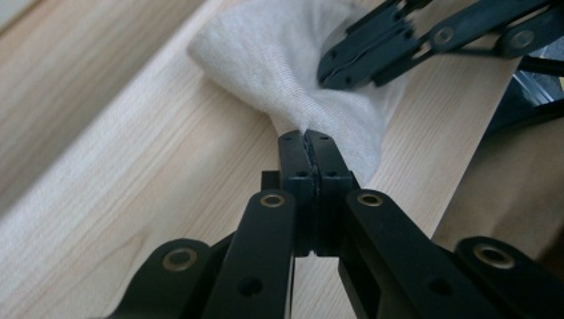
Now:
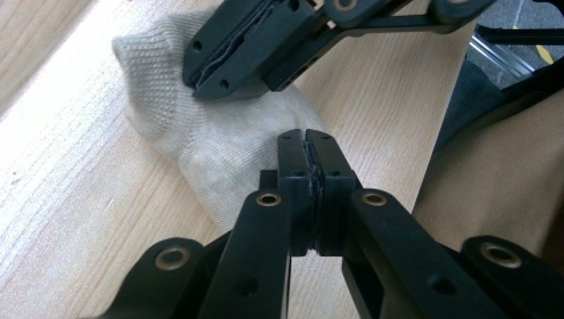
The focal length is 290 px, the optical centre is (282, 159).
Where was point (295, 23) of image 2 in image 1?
moved
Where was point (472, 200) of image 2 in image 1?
[506, 185]
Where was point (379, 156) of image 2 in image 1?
[440, 132]
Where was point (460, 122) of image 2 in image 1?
[498, 124]
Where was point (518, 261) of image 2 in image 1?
on the gripper
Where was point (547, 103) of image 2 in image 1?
out of view
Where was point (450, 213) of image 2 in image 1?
[485, 194]
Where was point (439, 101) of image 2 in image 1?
[493, 96]
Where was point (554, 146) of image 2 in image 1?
out of view
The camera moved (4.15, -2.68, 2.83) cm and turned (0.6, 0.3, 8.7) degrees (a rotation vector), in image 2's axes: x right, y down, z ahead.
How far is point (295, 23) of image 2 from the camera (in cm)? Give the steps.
In image 1: it moved, so can't triangulate
Depth ≈ 6.9 cm
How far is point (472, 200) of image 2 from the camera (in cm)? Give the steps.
In image 1: (506, 185)
Lens distortion: small
Without the rotation = (506, 185) rotated by (-0.6, -0.3, -8.7) degrees = (505, 154)
Parallax in y = 154 - 200 = -46 px
Pixels from centre = 154 - 159 = -5 px
Depth = (focal length · move down - pixels from centre · move ahead) / parallax = (290 · (-2.68) - (-5) · 2.83) / (-46) = (-777.2 - (-14.15)) / (-46) = -763.05 / (-46) = 16.6 cm
